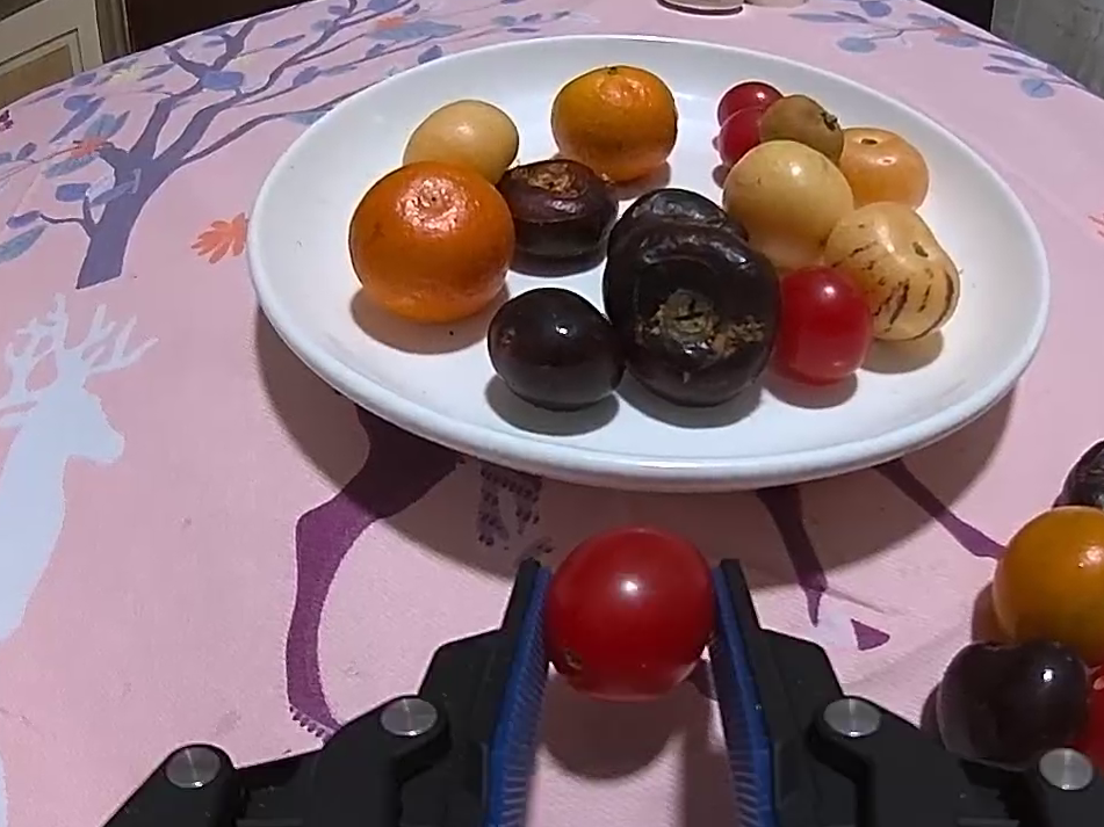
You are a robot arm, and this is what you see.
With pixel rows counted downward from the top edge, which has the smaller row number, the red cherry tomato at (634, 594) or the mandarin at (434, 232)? the mandarin
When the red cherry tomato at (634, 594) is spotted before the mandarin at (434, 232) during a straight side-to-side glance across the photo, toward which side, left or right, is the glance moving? left
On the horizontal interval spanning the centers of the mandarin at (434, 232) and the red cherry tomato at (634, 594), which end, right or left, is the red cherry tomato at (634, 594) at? right
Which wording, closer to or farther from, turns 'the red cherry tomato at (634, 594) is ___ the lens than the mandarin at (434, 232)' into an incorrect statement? farther from
